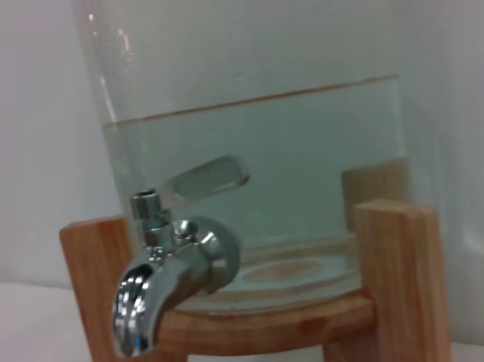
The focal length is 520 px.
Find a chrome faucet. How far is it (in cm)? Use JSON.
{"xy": [162, 282], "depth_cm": 18.9}
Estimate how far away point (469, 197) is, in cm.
34.9
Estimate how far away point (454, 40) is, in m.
0.324
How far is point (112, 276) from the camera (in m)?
0.275
